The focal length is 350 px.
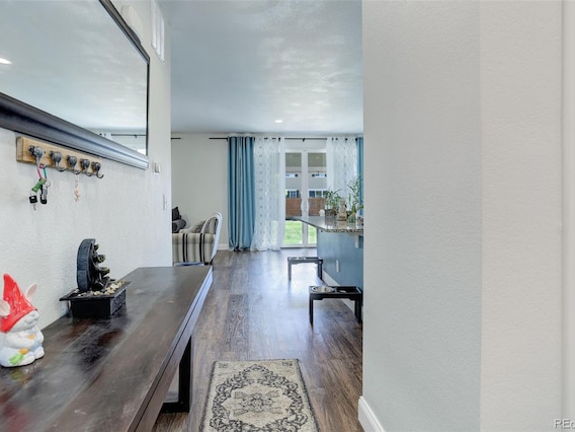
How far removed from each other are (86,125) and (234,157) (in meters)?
6.25

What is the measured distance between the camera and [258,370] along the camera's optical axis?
220 centimetres

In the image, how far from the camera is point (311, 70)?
13.2ft

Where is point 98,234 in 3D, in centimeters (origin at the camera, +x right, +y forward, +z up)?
(-79, 150, -8)

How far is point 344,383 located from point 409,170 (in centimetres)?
142

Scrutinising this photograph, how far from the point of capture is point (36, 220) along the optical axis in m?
1.06

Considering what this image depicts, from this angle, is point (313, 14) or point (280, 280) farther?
point (280, 280)

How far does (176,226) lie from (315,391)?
518 cm

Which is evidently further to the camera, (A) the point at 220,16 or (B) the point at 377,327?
(A) the point at 220,16

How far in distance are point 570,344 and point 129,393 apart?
105 centimetres

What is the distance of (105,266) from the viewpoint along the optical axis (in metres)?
1.57

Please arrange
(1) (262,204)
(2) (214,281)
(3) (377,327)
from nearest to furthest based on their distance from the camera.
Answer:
(3) (377,327) → (2) (214,281) → (1) (262,204)

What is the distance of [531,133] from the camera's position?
33.9 inches

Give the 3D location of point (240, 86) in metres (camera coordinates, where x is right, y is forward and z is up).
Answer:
(-0.61, 4.59, 1.67)

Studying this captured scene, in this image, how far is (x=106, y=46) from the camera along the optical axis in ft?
5.08

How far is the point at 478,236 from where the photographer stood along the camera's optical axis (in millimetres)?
867

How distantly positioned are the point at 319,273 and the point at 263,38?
2.99 meters

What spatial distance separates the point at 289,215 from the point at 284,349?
5.59 metres

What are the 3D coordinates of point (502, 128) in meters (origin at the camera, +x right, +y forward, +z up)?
(0.52, 0.85, 0.21)

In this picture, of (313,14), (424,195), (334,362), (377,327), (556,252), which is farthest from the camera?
(313,14)

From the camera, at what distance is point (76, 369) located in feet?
2.63

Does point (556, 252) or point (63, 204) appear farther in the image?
point (63, 204)

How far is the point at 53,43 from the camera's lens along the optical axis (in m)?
1.17
